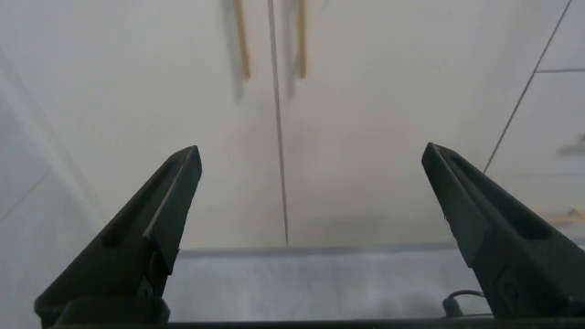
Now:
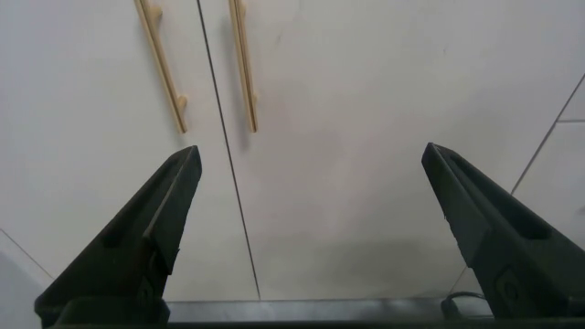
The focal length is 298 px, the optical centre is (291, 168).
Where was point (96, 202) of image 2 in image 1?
[165, 146]
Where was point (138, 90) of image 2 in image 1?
[216, 45]
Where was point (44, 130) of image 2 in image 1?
[138, 79]
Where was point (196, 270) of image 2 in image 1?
[237, 214]
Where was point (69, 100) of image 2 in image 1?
[163, 54]
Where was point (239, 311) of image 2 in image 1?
[265, 264]
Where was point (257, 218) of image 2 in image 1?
[293, 161]
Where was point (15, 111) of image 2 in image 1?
[121, 63]
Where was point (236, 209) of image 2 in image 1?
[277, 152]
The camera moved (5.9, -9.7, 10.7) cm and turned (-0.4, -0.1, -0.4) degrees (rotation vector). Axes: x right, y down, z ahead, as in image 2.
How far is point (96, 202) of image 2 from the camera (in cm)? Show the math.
Match in image 1: (165, 146)
Lens distortion: small
With the camera's turn undone = (165, 146) rotated by (0.4, 0.1, 0.4) degrees = (166, 143)
Shift in x = 166 - 96 = 70 px
Pixels from centre = 166 - 291 = -125 px
Depth = (focal length * move right - pixels from centre * move ahead) / shift = (298 * 5.9 - (-125) * 10.7) / 70 = (1758.2 - (-1337.5)) / 70 = 3095.7 / 70 = 44.2 cm
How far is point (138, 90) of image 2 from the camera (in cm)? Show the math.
Match in image 1: (216, 45)
Lens distortion: small
With the camera's turn undone = (216, 45) rotated by (0.4, 0.1, 0.4) degrees = (217, 42)
Shift in x = 217 - 138 = 79 px
Pixels from centre = 217 - 291 = -74 px
Depth = (focal length * move right - pixels from centre * move ahead) / shift = (298 * 5.9 - (-74) * 10.7) / 79 = (1758.2 - (-791.8)) / 79 = 2550 / 79 = 32.3 cm
